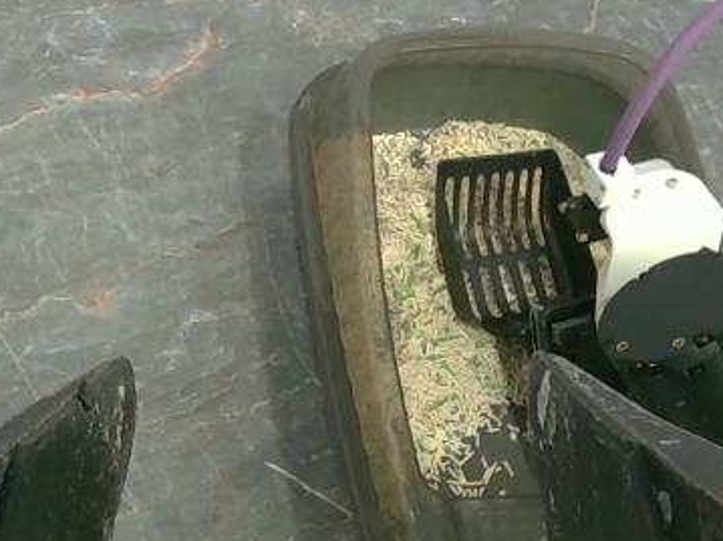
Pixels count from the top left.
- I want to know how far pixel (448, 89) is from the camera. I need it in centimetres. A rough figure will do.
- 50cm
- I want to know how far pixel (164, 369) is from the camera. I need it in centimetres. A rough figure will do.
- 45cm
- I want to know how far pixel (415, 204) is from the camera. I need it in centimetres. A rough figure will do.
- 53cm
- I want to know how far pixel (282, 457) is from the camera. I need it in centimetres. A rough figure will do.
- 45cm
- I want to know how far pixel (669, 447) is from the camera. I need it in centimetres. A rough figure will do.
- 10cm
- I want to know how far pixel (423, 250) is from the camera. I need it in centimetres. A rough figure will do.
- 51cm
